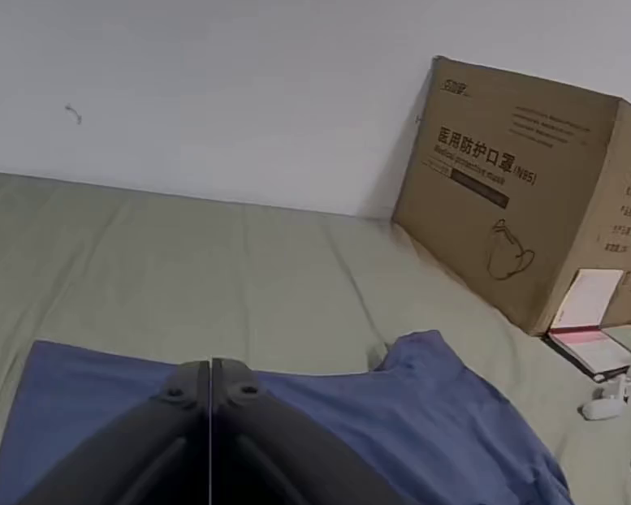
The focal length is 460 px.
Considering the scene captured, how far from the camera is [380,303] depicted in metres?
0.865

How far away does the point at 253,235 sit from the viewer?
999 millimetres

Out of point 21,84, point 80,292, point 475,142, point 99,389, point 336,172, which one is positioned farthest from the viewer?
point 336,172

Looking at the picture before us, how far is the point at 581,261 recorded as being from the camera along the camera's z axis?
88.2cm

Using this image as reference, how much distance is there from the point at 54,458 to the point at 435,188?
110.1cm

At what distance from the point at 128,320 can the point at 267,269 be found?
0.326 meters

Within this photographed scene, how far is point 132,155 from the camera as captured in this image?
1.010 metres

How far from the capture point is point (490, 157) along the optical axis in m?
1.063

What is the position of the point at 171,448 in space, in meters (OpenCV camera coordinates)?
(-0.025, 0.037, 0.079)

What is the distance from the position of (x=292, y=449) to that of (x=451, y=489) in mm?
480

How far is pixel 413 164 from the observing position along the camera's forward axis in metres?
1.326

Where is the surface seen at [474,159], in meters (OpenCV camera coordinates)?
(0.403, -0.216, 1.108)

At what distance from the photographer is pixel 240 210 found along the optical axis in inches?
43.59

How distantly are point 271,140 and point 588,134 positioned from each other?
74.0 centimetres

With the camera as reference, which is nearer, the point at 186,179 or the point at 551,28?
the point at 186,179

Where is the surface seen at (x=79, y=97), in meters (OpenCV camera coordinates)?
(-0.524, -0.344, 0.895)

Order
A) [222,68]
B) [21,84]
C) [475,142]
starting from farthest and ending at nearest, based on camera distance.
[475,142]
[222,68]
[21,84]

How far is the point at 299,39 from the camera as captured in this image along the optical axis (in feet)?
3.430

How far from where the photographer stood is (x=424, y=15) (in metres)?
1.153

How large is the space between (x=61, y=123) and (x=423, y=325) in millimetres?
880

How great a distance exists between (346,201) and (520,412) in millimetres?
798

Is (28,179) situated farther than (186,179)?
No

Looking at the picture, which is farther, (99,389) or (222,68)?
(222,68)
